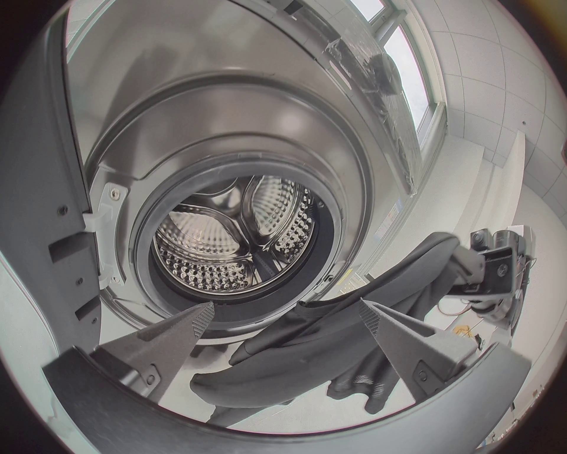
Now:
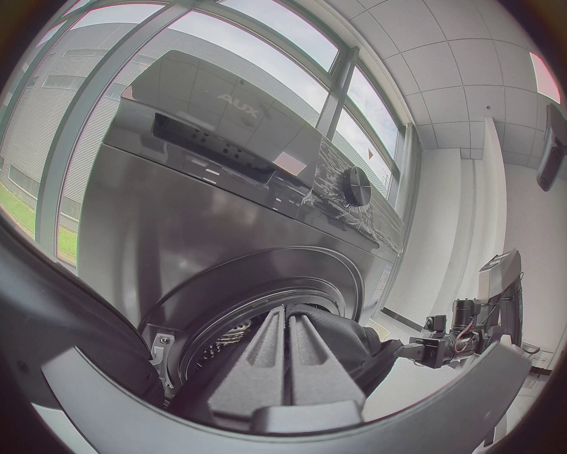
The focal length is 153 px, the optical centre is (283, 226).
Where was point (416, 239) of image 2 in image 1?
[417, 216]
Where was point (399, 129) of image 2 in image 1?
[430, 104]
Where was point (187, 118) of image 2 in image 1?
out of view
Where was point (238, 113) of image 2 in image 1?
out of view
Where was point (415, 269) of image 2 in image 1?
[408, 244]
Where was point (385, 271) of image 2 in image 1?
[395, 207]
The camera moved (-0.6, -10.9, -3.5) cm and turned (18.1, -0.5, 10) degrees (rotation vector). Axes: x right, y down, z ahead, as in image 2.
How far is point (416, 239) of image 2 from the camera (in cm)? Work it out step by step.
Same point in image 1: (417, 216)
Lens distortion: too large to triangulate
Depth ≈ 173.8 cm
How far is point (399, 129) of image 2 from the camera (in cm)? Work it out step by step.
Same point in image 1: (430, 104)
Lens distortion: too large to triangulate
Depth ≈ 174.6 cm
